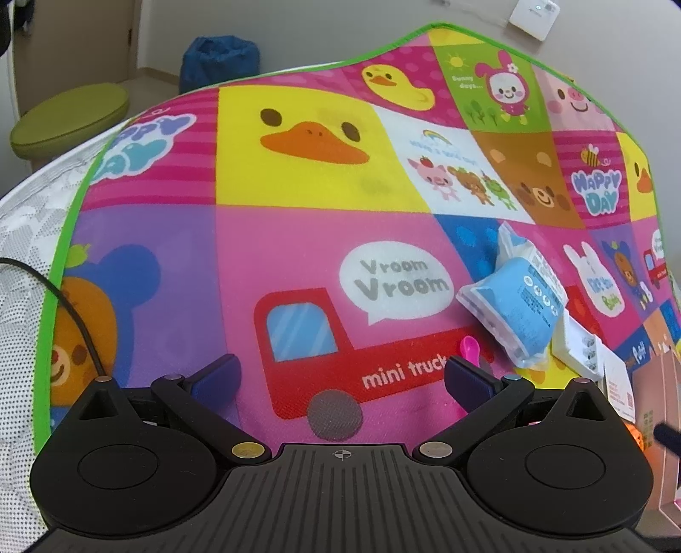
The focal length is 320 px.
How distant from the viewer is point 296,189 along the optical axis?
24.4 centimetres

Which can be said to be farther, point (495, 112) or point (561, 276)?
point (495, 112)

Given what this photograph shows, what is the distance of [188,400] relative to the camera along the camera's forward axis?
8.1 cm

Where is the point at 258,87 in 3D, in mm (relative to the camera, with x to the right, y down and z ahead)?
(-96, -219, 307)

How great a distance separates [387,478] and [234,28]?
5.459 ft

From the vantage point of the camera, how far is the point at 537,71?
43.4 centimetres

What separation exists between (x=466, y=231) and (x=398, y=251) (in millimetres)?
97

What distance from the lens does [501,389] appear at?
0.094 m

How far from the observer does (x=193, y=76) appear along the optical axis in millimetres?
1012

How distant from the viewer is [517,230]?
336 millimetres

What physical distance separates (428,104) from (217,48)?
1.143 m

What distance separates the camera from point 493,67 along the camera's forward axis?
45.4cm

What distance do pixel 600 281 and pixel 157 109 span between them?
608 millimetres

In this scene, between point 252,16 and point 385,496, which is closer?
point 385,496

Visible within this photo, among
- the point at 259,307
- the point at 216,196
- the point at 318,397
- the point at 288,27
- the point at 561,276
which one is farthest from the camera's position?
the point at 288,27

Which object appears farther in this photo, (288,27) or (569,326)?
(288,27)

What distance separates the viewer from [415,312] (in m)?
0.212

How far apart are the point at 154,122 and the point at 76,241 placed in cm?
14.1

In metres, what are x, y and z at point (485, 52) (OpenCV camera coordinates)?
(0.275, -0.436, 0.449)

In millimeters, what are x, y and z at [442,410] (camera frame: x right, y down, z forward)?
(59, 78, 172)

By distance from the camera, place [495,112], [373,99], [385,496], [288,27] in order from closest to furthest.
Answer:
[385,496] → [373,99] → [495,112] → [288,27]

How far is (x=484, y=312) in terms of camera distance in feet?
0.644

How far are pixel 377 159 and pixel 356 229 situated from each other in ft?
0.372
